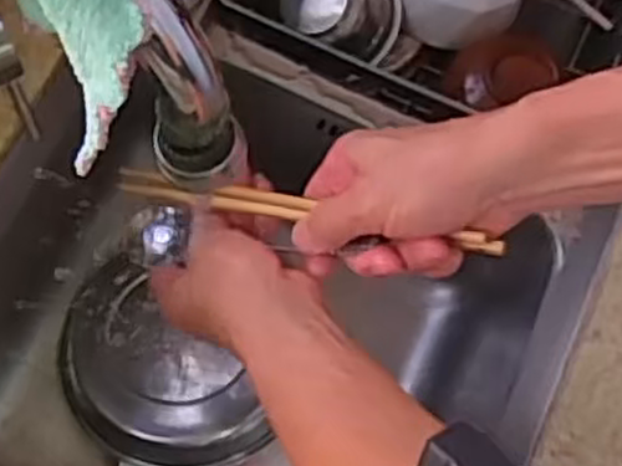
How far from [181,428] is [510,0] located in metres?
0.419

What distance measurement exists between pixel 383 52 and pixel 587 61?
0.579 feet

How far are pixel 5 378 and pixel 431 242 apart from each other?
42.1cm

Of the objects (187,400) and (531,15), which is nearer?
(187,400)

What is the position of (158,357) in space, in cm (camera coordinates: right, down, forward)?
(-11.8, 9.6, 71.5)

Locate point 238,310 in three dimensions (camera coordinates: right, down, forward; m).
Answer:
(-0.038, 0.039, 0.481)

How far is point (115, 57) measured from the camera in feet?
0.817

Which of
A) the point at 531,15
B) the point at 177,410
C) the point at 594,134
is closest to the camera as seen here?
the point at 594,134

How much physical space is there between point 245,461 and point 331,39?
33.3cm

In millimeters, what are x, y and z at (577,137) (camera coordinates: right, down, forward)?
(117, -44, 442)

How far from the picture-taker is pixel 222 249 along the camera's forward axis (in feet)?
1.664

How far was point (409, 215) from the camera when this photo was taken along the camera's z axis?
0.464 m

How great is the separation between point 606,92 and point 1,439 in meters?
0.527

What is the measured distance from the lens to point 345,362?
446mm

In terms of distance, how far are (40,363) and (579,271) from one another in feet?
1.385

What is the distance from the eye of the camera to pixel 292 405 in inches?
16.87

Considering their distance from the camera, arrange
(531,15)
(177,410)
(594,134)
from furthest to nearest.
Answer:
(531,15)
(177,410)
(594,134)

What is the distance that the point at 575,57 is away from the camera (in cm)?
82.2

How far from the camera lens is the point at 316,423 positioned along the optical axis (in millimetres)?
412

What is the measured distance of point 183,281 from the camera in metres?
0.512

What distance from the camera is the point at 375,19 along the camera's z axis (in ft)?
2.488

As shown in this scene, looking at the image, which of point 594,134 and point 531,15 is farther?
point 531,15
